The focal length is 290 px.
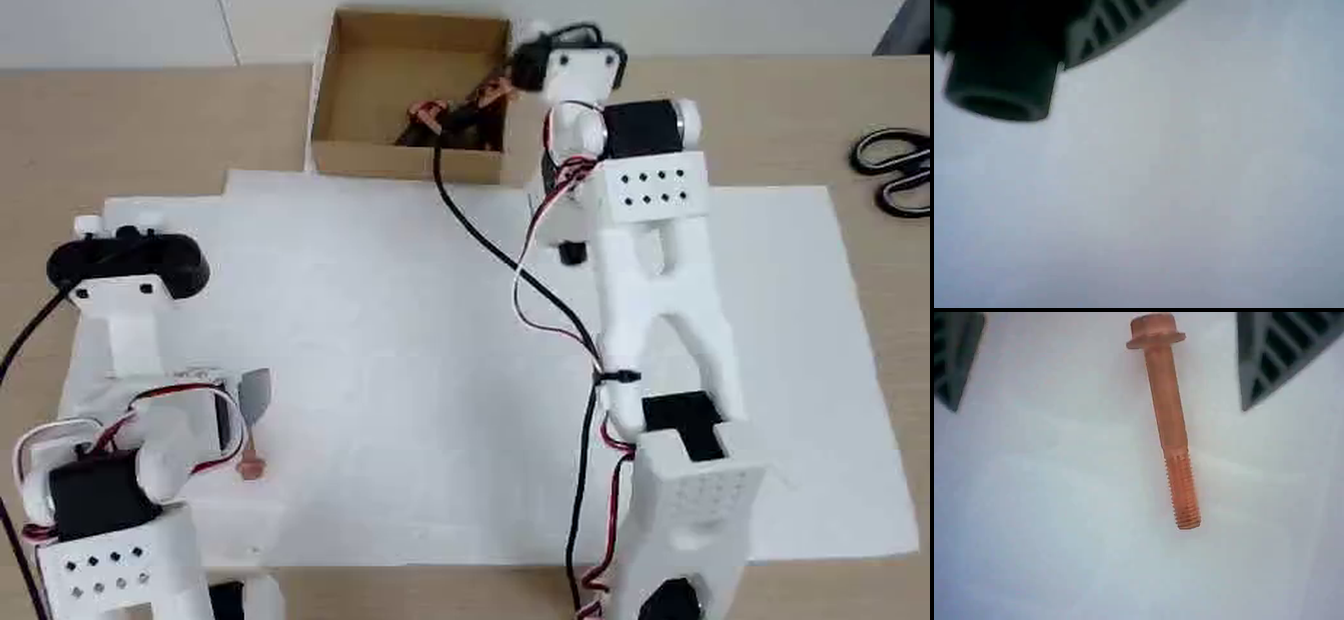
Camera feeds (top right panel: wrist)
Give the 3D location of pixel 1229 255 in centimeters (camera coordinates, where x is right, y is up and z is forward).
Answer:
(7.9, -8.9, 24.6)

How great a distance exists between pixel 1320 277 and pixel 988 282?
0.289m

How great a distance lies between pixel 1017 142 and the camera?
23.4cm

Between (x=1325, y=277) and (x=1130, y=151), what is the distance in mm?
198

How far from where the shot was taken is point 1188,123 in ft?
0.740

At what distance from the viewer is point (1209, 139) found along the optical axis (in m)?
0.227

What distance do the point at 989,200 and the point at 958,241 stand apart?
0.049 metres

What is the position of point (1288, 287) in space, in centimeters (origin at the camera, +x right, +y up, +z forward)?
(13.1, -11.8, 24.9)

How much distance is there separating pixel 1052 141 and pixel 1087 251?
0.327ft

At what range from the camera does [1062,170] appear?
237 millimetres

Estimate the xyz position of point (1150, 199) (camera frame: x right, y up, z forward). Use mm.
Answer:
(12, -41, 239)

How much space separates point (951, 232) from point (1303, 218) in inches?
11.64

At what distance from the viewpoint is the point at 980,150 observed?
0.236 m

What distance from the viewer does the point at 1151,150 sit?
231 millimetres

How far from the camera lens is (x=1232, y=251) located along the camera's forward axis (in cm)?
24.5

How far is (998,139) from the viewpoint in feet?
0.767

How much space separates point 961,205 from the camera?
246 millimetres

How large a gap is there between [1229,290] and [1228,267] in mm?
22
